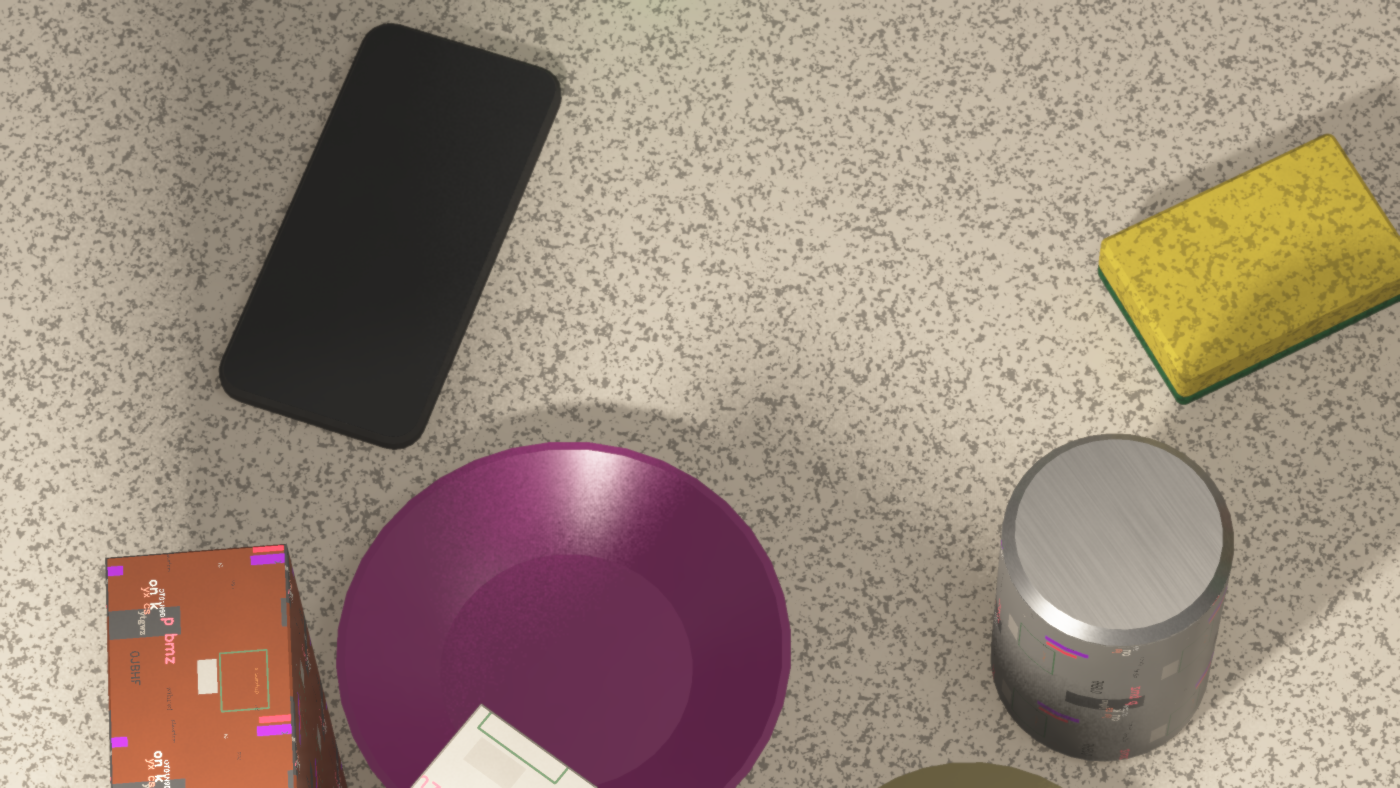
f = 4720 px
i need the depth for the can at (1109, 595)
4.9 feet
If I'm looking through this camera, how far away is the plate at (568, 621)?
5.3 feet
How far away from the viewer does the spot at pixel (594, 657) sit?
5.2 feet
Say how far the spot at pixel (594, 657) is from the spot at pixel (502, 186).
0.6 feet
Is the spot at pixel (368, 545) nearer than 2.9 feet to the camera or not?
no
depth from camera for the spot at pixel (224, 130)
5.6 feet
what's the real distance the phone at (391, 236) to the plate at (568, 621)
0.5 feet
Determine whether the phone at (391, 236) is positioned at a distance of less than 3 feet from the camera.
no
